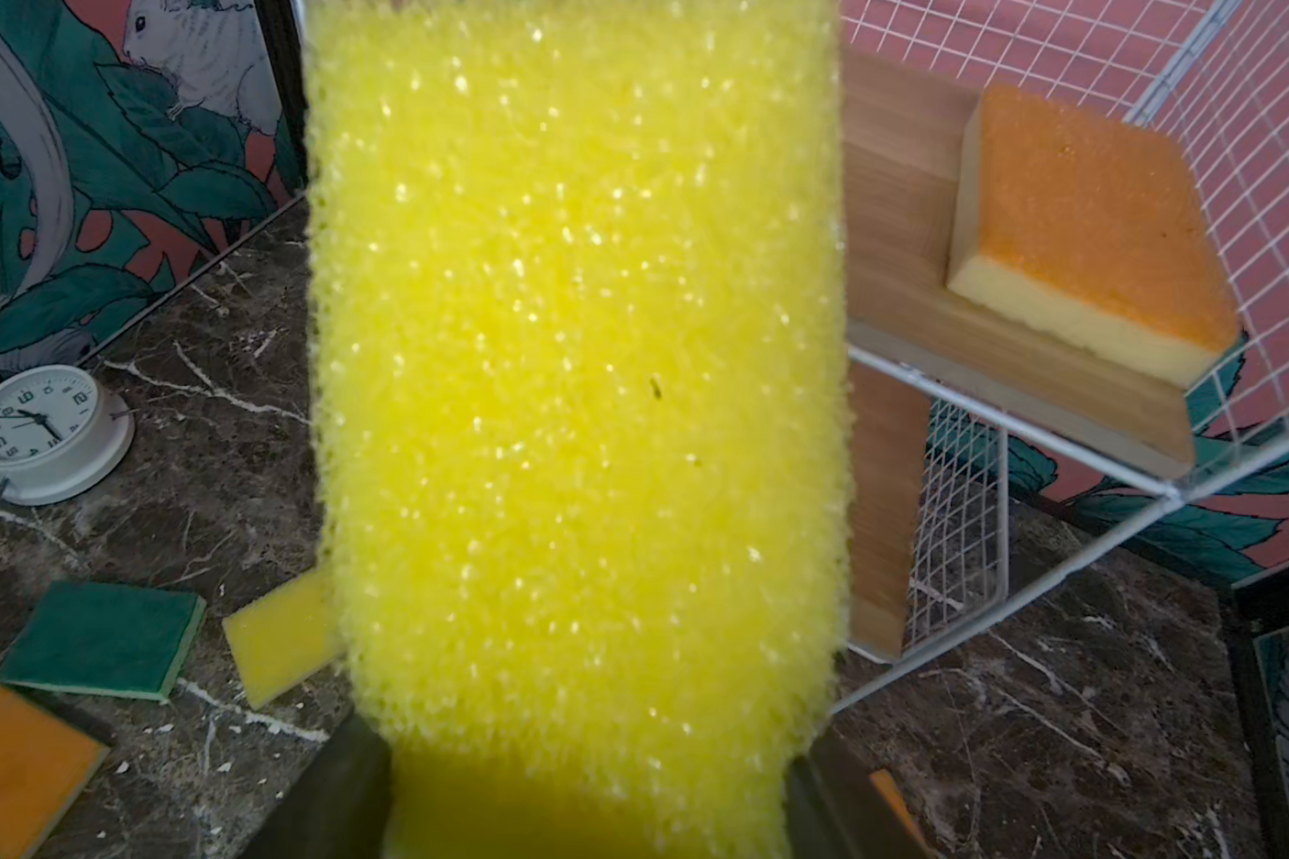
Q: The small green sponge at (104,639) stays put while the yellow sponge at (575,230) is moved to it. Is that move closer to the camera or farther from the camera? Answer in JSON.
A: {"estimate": "farther"}
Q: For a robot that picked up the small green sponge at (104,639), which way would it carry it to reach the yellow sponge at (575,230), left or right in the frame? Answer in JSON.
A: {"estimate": "right"}
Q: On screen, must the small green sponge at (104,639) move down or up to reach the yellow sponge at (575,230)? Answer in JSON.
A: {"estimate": "up"}
